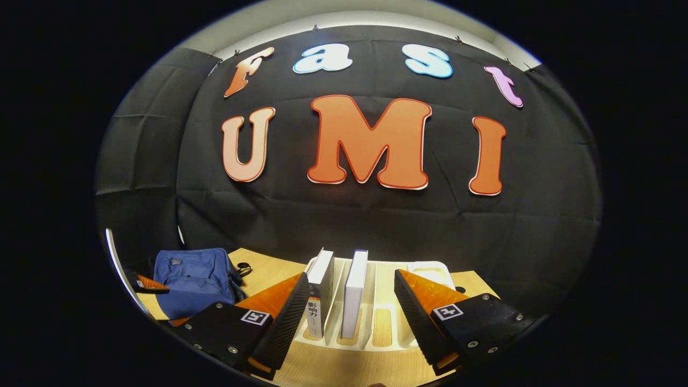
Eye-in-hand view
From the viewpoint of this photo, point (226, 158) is 57.0 cm away.
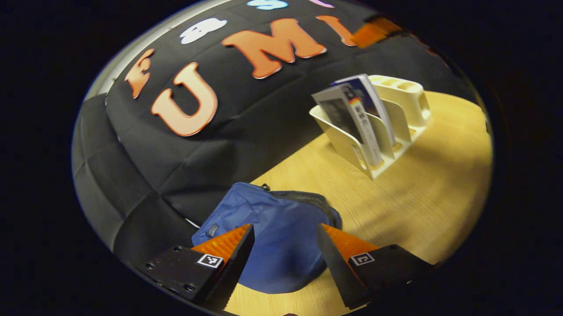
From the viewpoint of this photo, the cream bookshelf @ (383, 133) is 26.7 cm away.
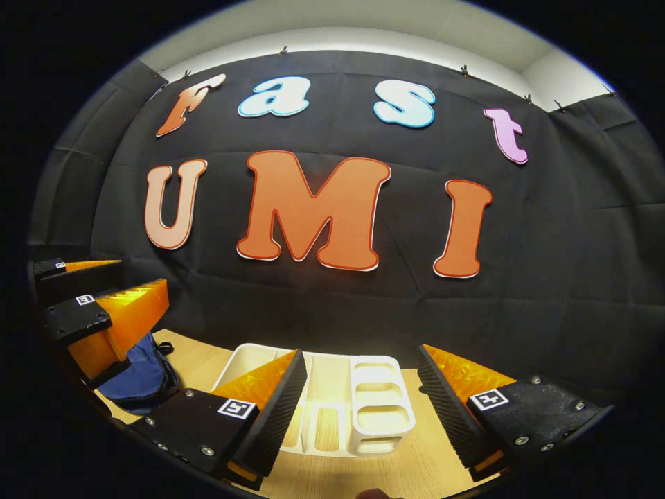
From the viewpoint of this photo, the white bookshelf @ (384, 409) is 27.1 cm away.
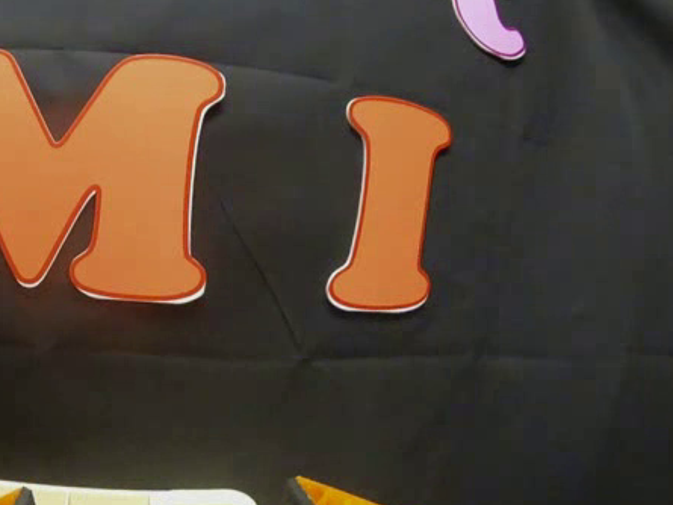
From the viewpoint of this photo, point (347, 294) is 60.3 cm away.
